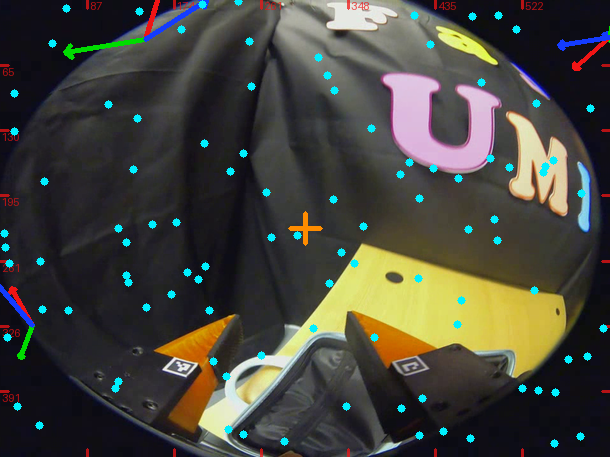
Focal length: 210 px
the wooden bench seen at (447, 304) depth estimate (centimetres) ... 39.4
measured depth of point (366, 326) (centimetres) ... 11.5
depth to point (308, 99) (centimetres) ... 49.9
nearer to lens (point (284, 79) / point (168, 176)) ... point (168, 176)
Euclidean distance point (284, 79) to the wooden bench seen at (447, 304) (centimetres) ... 88.2
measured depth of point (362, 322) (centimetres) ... 12.1
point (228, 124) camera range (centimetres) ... 47.1
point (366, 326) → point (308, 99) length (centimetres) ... 64.4
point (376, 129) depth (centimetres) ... 46.6
